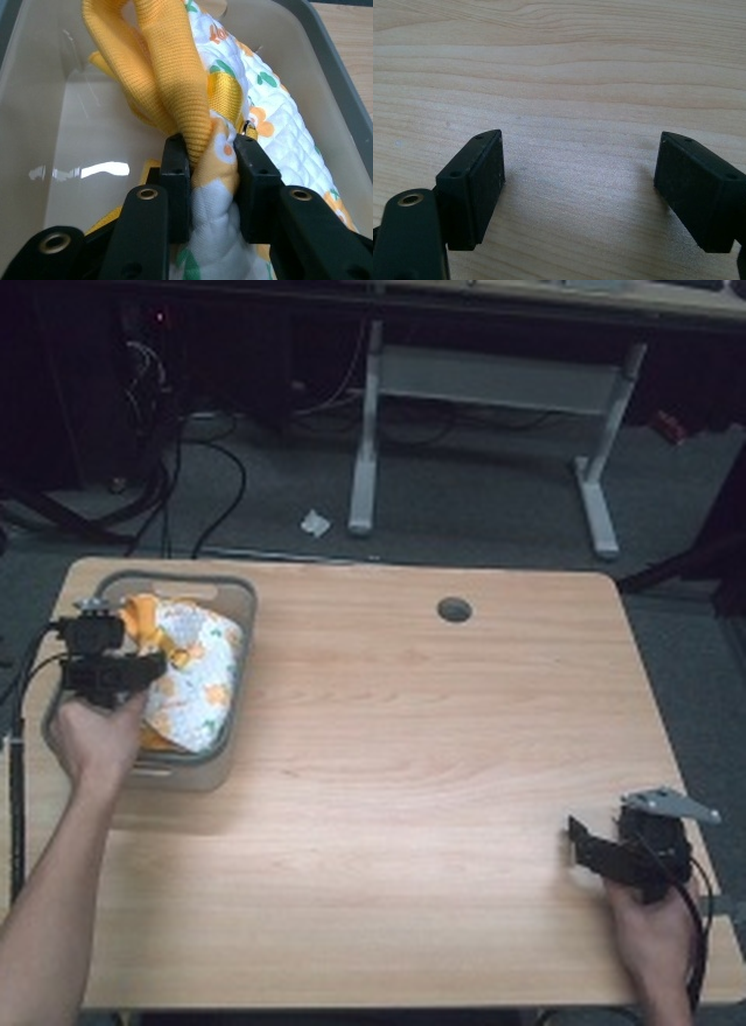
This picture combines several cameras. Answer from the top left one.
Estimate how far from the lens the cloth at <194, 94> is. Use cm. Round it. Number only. 9
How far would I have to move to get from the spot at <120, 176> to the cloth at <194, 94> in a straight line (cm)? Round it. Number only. 12
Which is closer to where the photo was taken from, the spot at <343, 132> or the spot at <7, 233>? spot at <7, 233>
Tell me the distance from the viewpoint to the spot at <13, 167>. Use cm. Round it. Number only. 13
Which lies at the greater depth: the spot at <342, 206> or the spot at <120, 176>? spot at <120, 176>
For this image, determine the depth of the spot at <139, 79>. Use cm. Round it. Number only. 9
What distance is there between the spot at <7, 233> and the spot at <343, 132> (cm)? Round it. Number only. 19
